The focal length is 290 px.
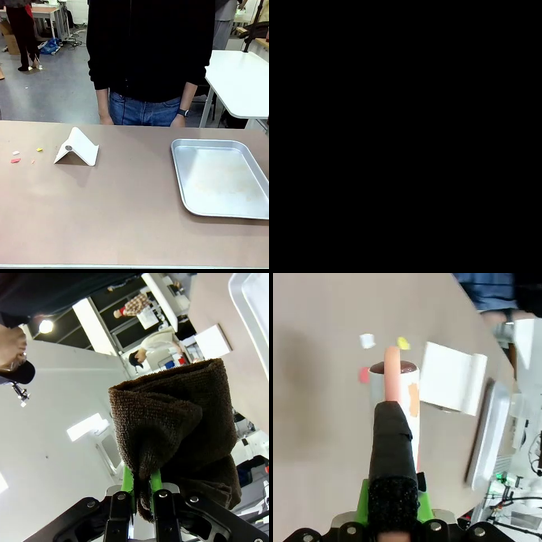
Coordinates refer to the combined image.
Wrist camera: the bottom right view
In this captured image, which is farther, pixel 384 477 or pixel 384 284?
pixel 384 284

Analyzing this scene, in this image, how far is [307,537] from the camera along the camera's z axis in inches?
3.52

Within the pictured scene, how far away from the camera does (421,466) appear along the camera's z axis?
0.561m

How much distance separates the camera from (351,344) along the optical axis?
330 millimetres

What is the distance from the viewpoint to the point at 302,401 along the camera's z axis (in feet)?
0.929

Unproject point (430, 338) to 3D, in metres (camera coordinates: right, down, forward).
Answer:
(0.042, -0.121, 0.494)

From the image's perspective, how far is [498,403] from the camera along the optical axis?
3.493 ft

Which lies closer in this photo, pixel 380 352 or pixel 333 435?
pixel 333 435

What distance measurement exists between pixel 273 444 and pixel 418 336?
0.961 feet

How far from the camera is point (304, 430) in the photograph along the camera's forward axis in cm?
29.2

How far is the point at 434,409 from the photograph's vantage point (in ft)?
1.845

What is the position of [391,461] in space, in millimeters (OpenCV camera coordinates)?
(-6, 22, 117)

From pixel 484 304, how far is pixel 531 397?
10.903 ft

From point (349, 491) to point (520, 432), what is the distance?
101.87 inches

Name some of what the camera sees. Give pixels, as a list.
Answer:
- roll (413, 422)

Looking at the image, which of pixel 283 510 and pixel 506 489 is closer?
pixel 283 510

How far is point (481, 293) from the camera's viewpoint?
74.9cm

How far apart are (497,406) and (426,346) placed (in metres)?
0.644
